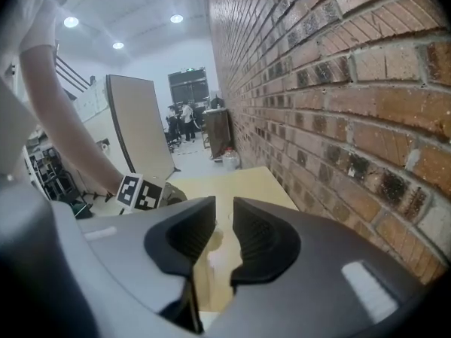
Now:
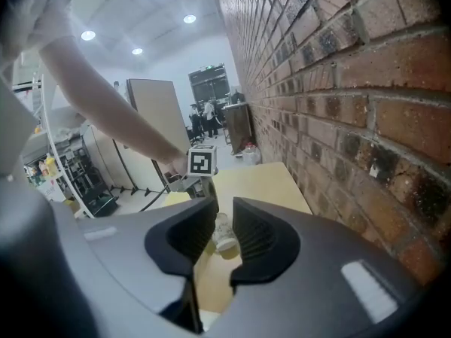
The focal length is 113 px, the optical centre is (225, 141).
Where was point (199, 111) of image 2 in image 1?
[176, 113]
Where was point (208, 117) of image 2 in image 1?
[187, 120]
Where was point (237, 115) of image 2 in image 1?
[217, 120]
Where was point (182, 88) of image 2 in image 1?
[161, 88]
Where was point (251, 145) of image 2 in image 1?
[231, 150]
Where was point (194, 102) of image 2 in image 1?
[172, 103]
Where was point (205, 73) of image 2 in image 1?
[185, 75]
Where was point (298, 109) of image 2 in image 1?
[286, 121]
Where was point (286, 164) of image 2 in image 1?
[270, 168]
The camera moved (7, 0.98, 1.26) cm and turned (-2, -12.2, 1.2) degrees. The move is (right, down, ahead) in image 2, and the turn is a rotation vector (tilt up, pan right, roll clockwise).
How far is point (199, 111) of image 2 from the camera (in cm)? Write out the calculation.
Match in image 1: (176, 113)
Lens distortion: small
With the camera's turn undone = (176, 113) rotated by (2, 12.2, -1.2) degrees = (202, 111)
Disparity in x = 202 - 199 = 3 px, too small to triangulate
Estimated depth ≈ 455.0 cm
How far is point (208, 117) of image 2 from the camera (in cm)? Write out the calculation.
Match in image 1: (187, 120)
Lens distortion: small
With the camera's turn undone = (187, 120) rotated by (2, 12.2, -1.2) degrees = (212, 117)
Disparity in x = 212 - 208 = 4 px, too small to triangulate
Estimated depth ≈ 440.4 cm
